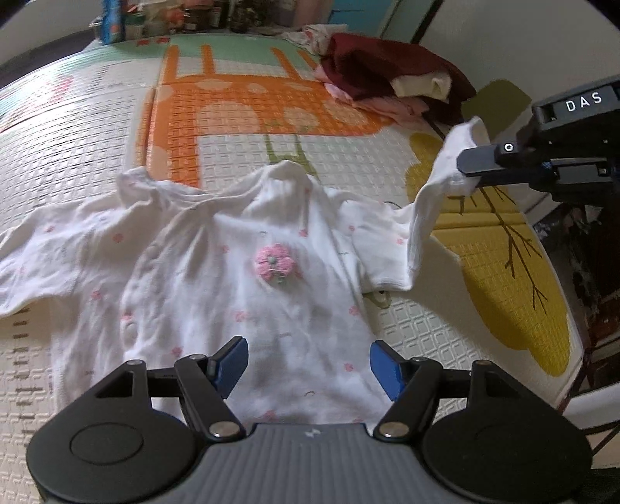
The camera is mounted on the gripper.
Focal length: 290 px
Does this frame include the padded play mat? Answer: Yes.
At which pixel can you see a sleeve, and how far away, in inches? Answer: x=430, y=193, 7.4 inches
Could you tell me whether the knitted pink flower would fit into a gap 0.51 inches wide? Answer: No.
